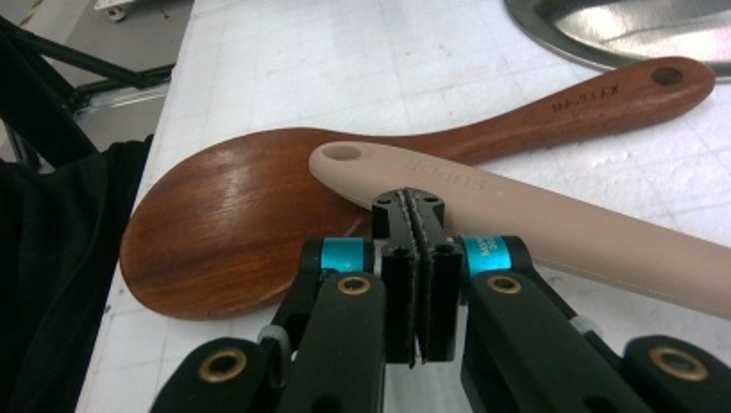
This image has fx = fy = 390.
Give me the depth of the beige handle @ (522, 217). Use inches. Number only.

3.3

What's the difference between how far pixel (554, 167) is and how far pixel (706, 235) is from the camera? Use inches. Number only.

0.9

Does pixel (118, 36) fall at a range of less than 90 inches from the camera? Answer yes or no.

yes

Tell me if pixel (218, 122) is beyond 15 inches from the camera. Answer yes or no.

no

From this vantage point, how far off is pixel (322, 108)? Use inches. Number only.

7.0

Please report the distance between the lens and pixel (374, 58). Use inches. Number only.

7.5

